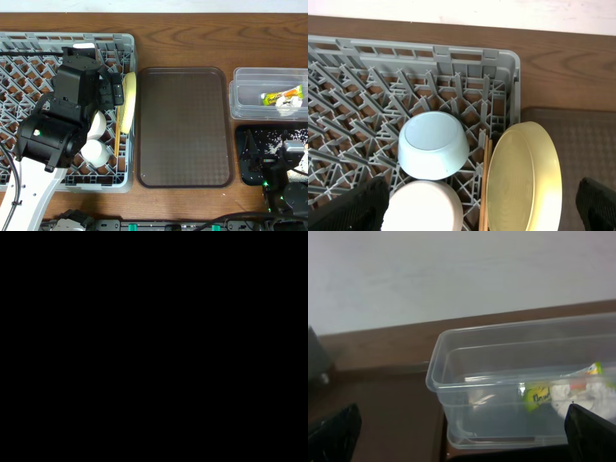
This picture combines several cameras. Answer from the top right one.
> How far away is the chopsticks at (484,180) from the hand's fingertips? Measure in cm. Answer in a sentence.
From the end effector fingertips to the chopsticks at (484,180) it is 28.5cm.
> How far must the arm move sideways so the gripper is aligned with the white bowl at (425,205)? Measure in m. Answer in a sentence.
I need to move sideways to line up with the white bowl at (425,205), and the move is 0.075m to the left.
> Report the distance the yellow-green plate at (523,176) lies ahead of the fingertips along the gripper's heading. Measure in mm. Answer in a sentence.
The yellow-green plate at (523,176) lies ahead of the gripper tips, along the gripper axis, by 116mm.
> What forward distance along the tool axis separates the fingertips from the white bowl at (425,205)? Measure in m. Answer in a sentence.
The forward offset of the white bowl at (425,205) from the gripper's fingertips along the tool axis is 0.131m.
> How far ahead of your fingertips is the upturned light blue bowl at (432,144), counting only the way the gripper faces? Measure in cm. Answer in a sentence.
The axial distance from the jaws to the upturned light blue bowl at (432,144) is 18.2cm.
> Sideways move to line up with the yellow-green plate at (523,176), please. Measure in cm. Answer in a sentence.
The TCP must translate sideways to align with the yellow-green plate at (523,176), by 5.0cm to the right.
